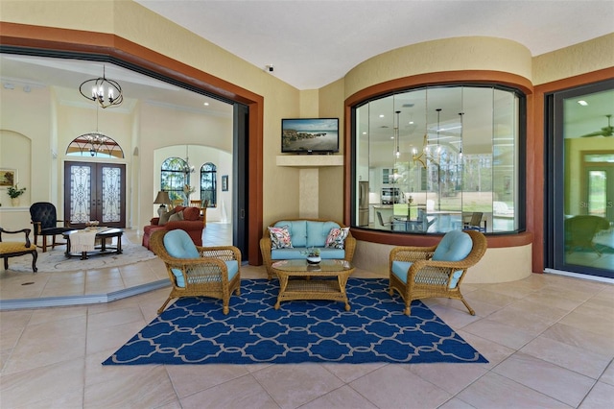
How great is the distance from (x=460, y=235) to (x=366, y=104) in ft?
10.1

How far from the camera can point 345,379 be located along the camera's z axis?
2.16 metres

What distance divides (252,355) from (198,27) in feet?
13.9

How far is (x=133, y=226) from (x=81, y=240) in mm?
5650

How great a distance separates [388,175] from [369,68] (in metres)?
2.50

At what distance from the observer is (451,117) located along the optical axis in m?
6.97

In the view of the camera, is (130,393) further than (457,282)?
No

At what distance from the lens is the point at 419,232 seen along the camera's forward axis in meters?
4.85

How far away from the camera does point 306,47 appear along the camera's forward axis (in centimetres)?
471

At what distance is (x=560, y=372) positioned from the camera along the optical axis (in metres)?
2.27

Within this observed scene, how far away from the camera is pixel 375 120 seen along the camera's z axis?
6.26 meters

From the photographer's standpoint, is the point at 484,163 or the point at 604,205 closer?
the point at 604,205

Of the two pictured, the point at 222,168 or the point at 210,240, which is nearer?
the point at 210,240

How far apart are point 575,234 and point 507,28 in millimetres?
3436

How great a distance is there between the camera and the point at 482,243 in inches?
136

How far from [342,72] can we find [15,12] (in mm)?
4542

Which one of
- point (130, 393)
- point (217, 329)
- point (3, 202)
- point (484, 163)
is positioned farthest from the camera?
point (3, 202)

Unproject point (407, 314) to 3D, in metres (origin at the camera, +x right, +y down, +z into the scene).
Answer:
(1.12, 1.22, 3.33)

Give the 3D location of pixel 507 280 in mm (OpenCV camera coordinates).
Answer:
(3118, 1183, 4641)

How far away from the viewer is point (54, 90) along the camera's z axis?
8.78 m

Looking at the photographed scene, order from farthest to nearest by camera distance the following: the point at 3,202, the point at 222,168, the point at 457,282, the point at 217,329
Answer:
1. the point at 222,168
2. the point at 3,202
3. the point at 457,282
4. the point at 217,329

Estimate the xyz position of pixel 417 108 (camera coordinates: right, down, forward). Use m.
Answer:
(2.37, -2.06, 6.40)

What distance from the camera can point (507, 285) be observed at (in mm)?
4445
